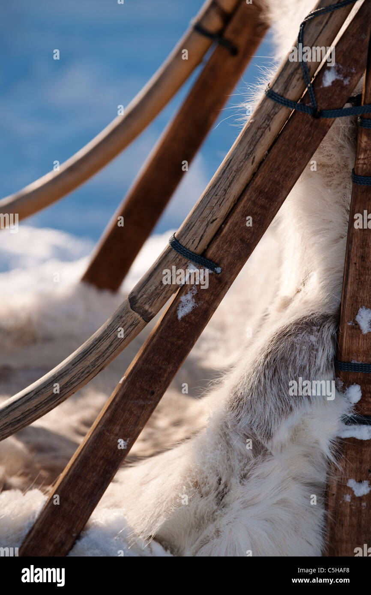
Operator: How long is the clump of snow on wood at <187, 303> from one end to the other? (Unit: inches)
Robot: 1.5 in
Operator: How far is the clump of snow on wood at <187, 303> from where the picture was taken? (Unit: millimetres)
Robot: 625 mm
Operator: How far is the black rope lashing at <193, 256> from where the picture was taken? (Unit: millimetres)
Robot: 612 mm
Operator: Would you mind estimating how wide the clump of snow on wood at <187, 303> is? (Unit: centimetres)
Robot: 1.8 cm
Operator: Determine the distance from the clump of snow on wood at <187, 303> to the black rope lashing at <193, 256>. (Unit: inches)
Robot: 2.0 in
